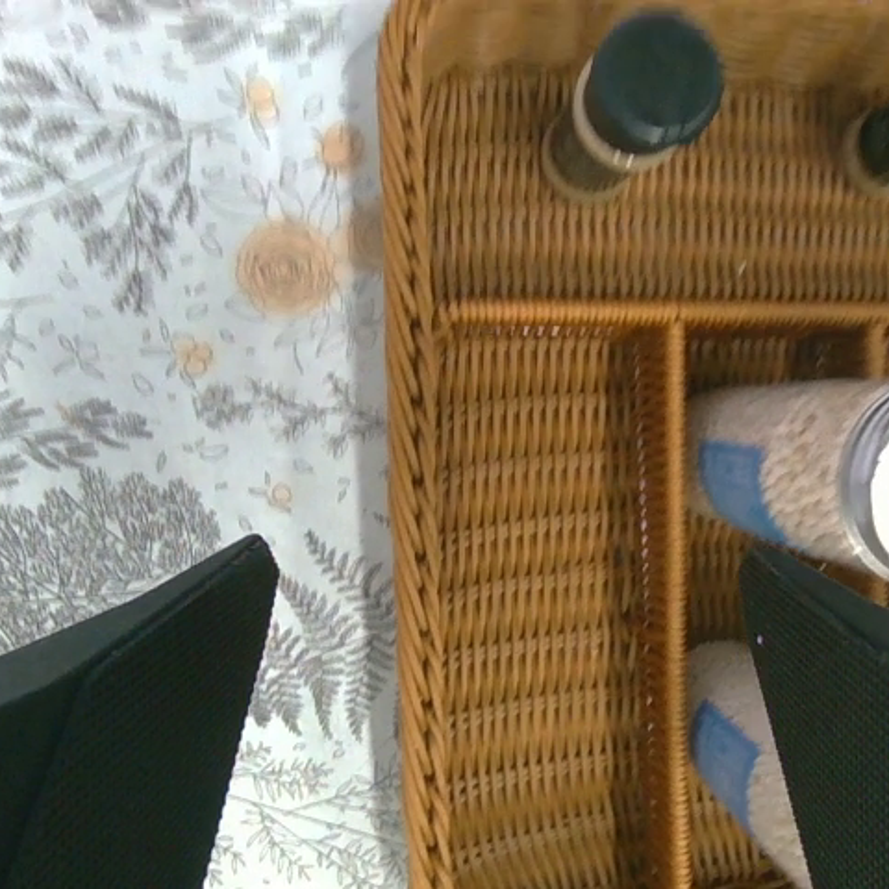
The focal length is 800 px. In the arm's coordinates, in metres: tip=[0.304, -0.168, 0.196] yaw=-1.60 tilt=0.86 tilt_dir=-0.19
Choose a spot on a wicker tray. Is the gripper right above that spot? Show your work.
Wicker tray: pixel (749, 276)
Where the gripper would land: (440, 493)
Error right in the image ~ 0.141 m
Error up in the image ~ 0.091 m
Image right, in the arm's axes = (cos(yaw), sin(yaw)) = (cos(-1.60), sin(-1.60)) = (-0.029, -1.000)
Image up, in the arm's axes = (-sin(yaw), cos(yaw)) = (1.000, -0.029)
Move = error right * image right + error up * image up = 0.141 * (-0.029, -1.000) + 0.091 * (1.000, -0.029) = (0.087, -0.144) m
Goal = tip + move = (0.304, -0.168) + (0.087, -0.144) = (0.391, -0.312) m
Length of the move = sqrt(0.087**2 + (-0.144)**2) = 0.168 m
Lined up (within 0.02 m)? 0.168 >= 0.02, so no
